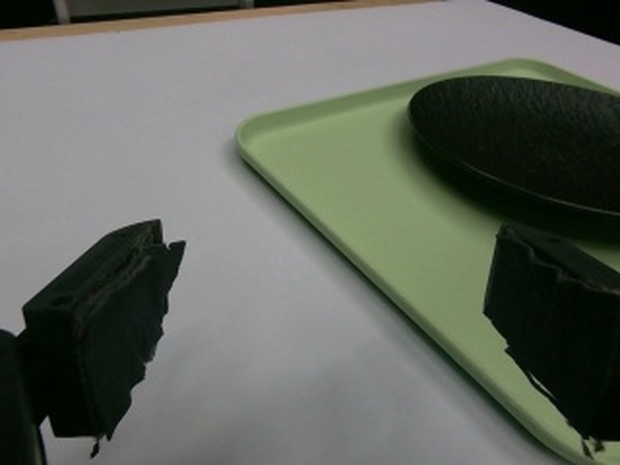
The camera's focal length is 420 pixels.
Judging from the image, how far is the surface at <227, 440> from the surface at <119, 312>? Reply in plain English.
Estimated: 0.10m.
Report the depth value at the surface at <349, 194>. Reply in plain English.
Its depth is about 0.26m.
Okay, the surface at <597, 154> versus the surface at <119, 312>: which one's closer to the camera? Reply in plain English.
The surface at <119, 312> is in front.
